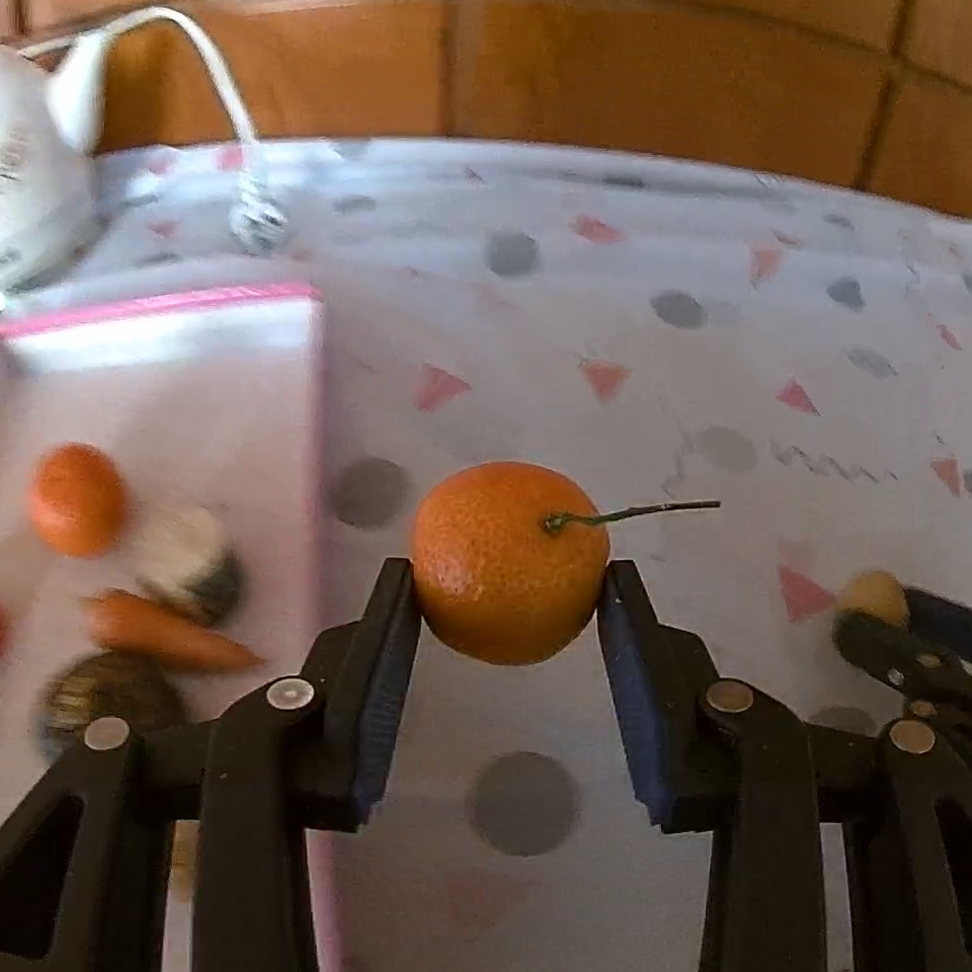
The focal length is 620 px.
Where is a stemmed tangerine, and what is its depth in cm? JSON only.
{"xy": [509, 577], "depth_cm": 10.4}
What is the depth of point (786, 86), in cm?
43.4
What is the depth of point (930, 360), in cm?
33.4
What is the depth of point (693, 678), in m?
0.081
